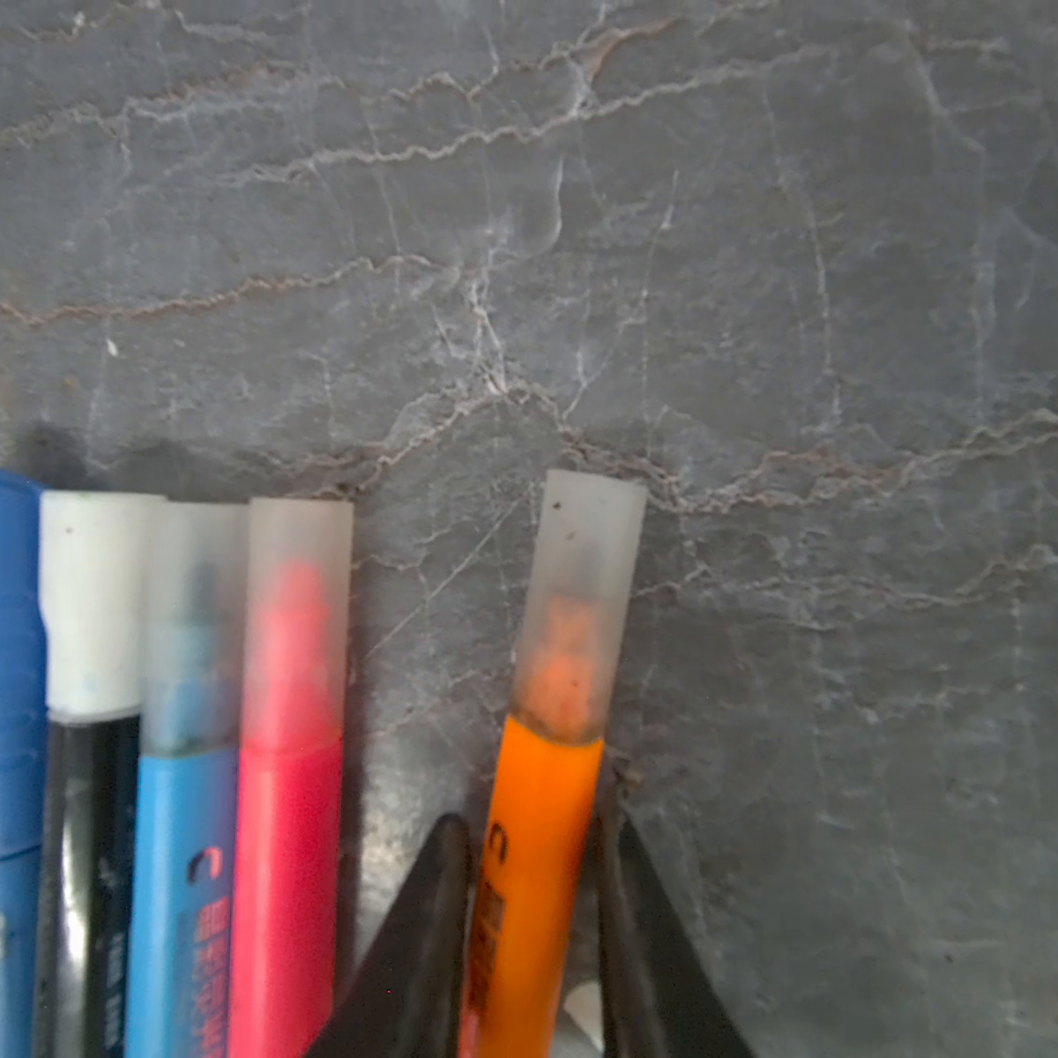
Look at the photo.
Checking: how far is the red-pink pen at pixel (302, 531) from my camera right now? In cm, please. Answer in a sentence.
Seen from the camera, the red-pink pen at pixel (302, 531) lies at a depth of 9.0 centimetres.

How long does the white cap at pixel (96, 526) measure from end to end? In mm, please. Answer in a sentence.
Judging from the image, the white cap at pixel (96, 526) is about 33 millimetres long.

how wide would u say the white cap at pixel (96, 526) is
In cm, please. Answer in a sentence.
The true width of the white cap at pixel (96, 526) is 1.5 centimetres.

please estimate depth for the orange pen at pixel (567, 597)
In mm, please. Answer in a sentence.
The z-distance from the camera to the orange pen at pixel (567, 597) is 85 millimetres.

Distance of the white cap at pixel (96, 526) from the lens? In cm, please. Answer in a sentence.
The white cap at pixel (96, 526) has a depth from the camera of 8.9 centimetres.

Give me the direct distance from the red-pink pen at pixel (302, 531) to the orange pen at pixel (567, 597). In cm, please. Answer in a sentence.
The red-pink pen at pixel (302, 531) and the orange pen at pixel (567, 597) are 4.1 centimetres apart.

